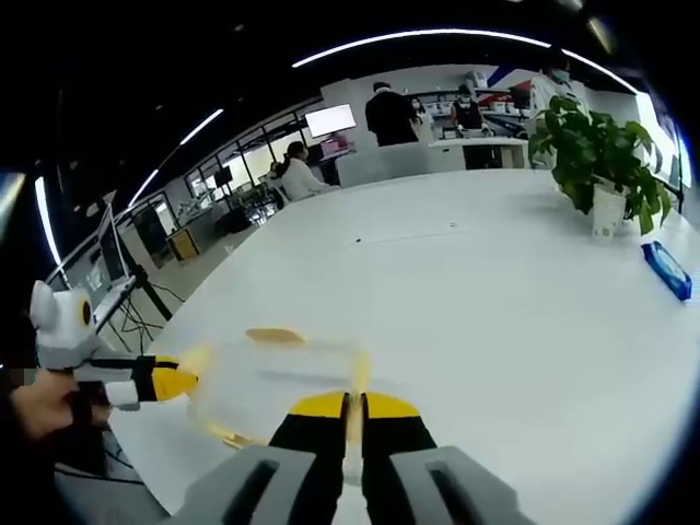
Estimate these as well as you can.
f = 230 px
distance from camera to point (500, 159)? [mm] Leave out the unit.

2143

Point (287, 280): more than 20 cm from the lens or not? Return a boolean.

true

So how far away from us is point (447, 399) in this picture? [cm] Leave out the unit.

17.8

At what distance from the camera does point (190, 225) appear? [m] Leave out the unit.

3.672

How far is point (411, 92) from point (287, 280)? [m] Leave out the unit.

4.197

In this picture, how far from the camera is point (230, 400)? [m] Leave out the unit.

0.223

